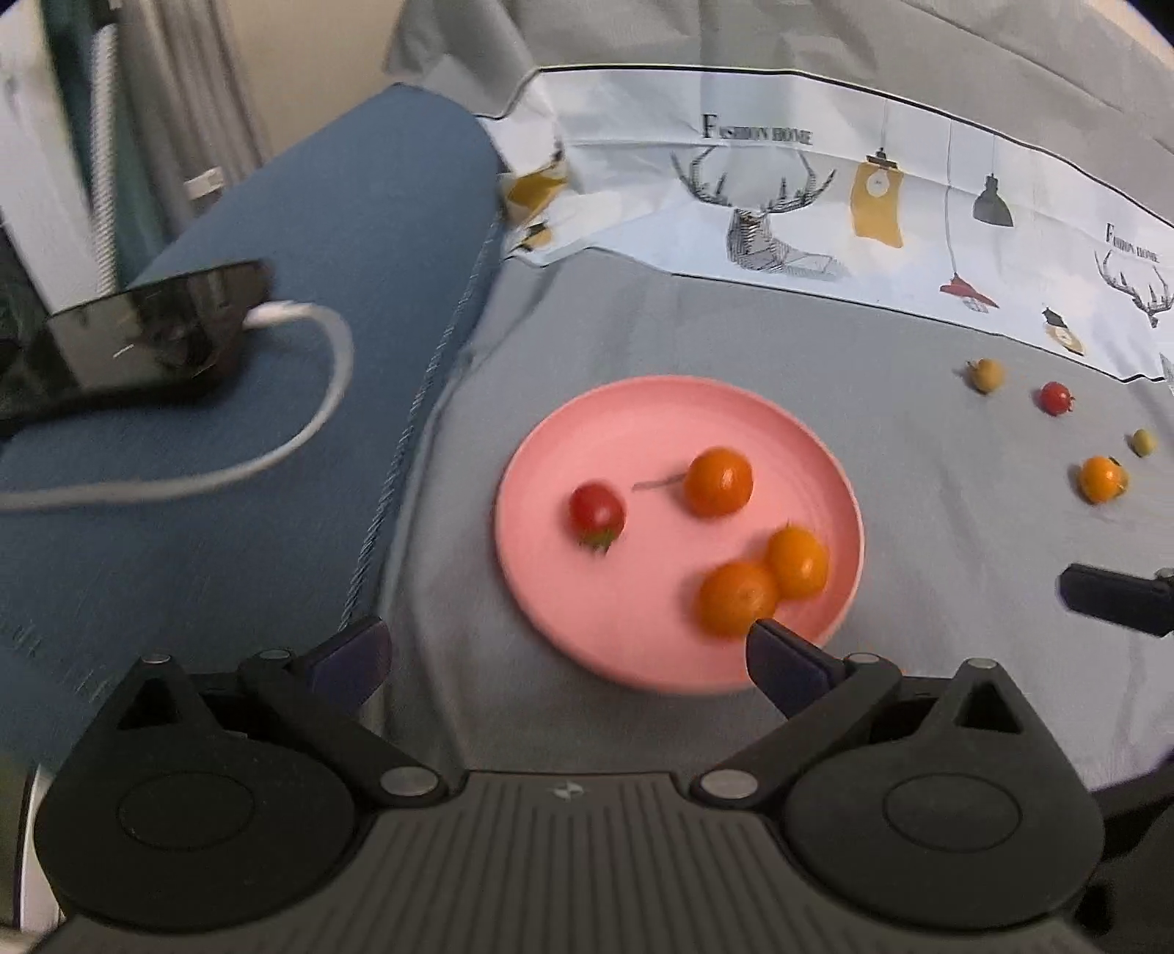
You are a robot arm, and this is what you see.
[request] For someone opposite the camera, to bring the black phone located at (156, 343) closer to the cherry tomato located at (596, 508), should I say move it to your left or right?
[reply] left
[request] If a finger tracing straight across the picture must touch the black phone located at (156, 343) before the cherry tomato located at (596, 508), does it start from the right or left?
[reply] left
